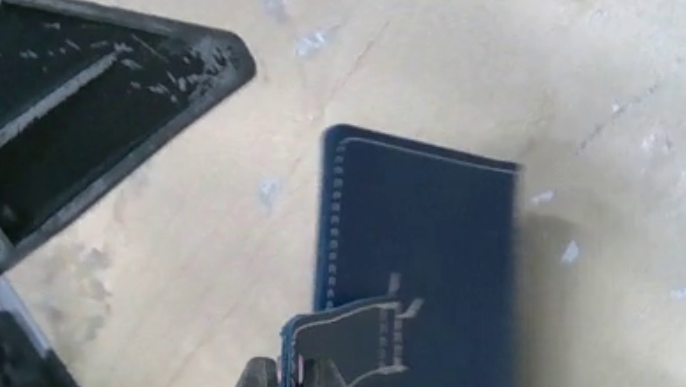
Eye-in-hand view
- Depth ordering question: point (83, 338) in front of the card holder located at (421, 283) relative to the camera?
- No
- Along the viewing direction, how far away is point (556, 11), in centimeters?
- About 27.3 centimeters
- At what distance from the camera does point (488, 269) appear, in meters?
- About 0.233 meters
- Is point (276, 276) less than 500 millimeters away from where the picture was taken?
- Yes
